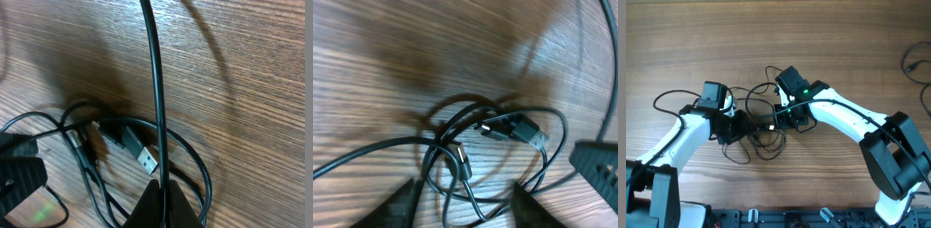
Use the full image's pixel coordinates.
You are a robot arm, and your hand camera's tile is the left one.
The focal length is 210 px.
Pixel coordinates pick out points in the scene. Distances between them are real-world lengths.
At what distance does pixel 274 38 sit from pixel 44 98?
0.160 m

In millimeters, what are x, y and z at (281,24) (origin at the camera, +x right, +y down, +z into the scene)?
(50, -34, 76)

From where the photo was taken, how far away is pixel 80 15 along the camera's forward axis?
4.75 inches

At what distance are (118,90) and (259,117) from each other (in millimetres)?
79

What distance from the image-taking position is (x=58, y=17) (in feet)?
0.423

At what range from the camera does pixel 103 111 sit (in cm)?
13.9

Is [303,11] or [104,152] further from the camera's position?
[104,152]

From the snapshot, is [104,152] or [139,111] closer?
[139,111]

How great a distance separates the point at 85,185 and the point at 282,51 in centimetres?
17.2

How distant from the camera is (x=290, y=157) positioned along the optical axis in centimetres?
9.1

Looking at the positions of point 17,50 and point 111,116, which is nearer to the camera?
point 111,116

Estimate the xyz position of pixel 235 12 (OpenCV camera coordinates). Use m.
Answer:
(0.034, -0.042, 0.082)

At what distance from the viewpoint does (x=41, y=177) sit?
116mm

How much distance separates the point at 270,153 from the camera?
0.095 m

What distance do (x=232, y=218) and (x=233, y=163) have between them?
0.128 ft

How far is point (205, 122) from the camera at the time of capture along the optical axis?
10.6cm

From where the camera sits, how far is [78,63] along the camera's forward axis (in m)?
0.135
